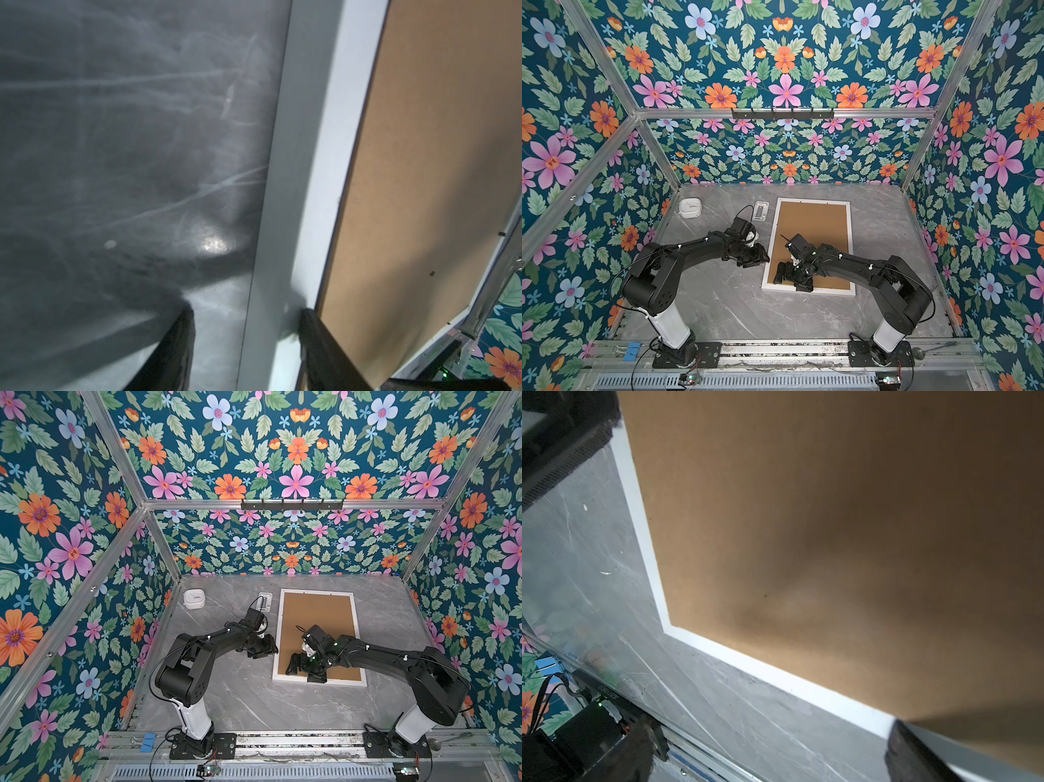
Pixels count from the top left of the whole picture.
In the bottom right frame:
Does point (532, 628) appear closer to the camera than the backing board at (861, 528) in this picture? no
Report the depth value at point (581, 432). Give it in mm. 80 mm
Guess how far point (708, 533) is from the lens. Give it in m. 0.101 m
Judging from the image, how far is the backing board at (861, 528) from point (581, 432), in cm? 9.5 cm
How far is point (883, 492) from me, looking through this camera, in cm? 7.2 cm
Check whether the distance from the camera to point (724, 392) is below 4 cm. no
